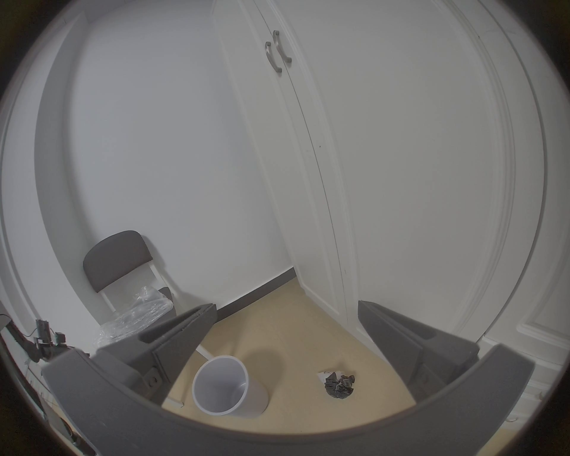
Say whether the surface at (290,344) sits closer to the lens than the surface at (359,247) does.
no
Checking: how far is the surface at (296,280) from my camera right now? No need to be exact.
111 centimetres
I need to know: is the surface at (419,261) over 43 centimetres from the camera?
no
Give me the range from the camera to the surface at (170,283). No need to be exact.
74 centimetres
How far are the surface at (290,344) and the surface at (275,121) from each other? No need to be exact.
94 centimetres
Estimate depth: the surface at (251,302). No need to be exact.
101 centimetres
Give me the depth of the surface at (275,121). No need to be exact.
40 centimetres
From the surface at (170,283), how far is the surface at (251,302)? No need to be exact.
55 centimetres
